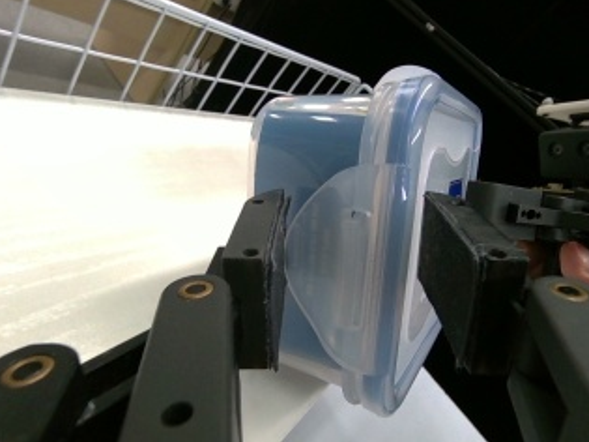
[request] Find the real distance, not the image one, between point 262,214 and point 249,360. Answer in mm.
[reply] 34 millimetres.
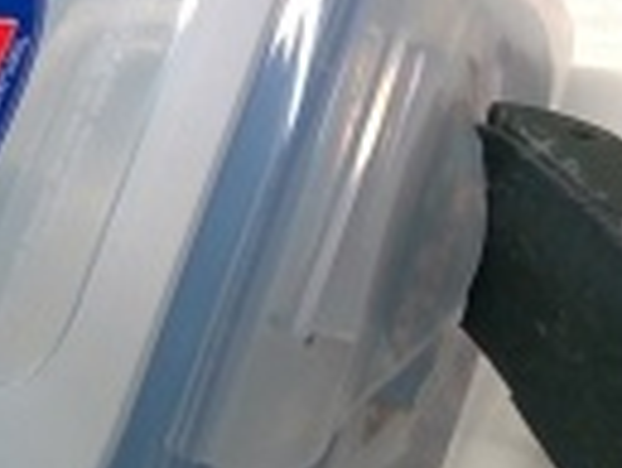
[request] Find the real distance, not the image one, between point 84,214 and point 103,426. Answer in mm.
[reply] 29 millimetres.
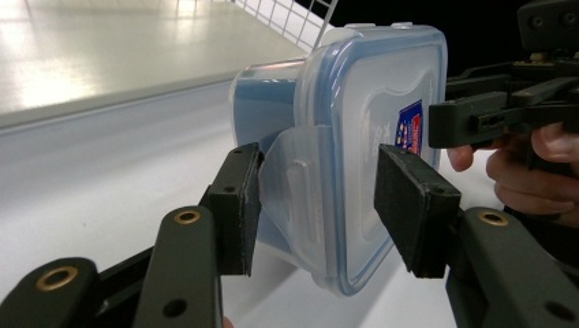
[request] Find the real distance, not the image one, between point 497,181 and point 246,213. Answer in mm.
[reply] 224 millimetres.
